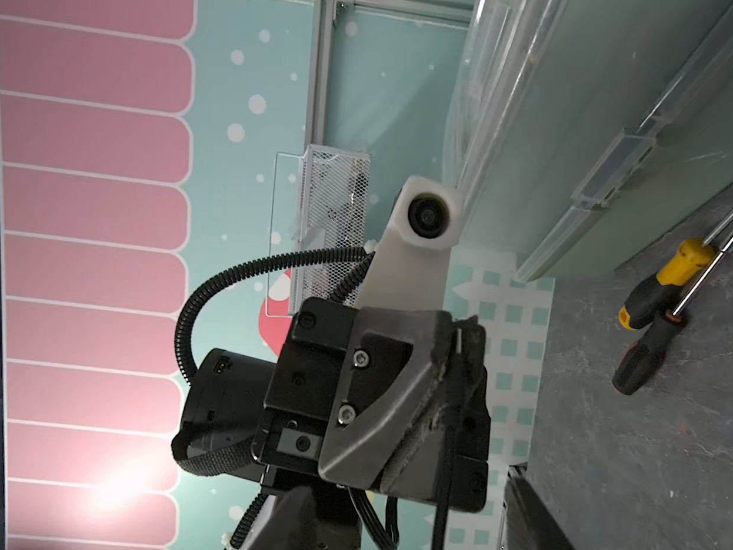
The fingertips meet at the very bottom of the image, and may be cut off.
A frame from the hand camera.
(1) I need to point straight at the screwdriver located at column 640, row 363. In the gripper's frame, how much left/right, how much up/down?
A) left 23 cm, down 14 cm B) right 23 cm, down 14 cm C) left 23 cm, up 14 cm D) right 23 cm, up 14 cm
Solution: B
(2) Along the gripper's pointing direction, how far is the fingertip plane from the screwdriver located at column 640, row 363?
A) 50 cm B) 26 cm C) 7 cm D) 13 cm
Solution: B
